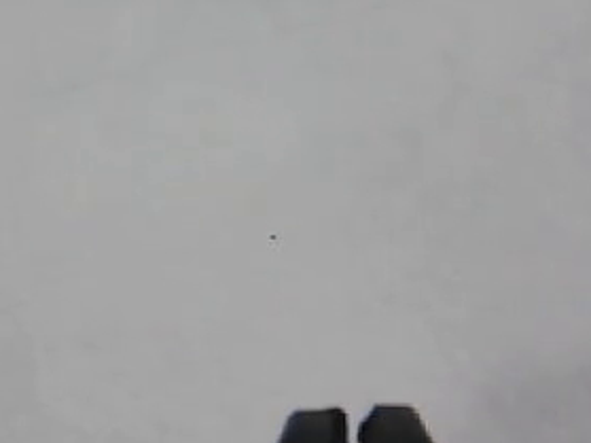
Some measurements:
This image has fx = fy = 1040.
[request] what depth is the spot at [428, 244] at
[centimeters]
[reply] 26.4
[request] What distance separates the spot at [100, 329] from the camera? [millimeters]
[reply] 259
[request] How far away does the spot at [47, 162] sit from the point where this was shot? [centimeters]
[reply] 30.0
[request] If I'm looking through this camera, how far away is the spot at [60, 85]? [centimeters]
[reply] 32.2
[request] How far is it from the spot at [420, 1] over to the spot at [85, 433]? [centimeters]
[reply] 17.2
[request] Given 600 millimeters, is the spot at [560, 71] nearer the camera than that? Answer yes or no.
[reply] yes
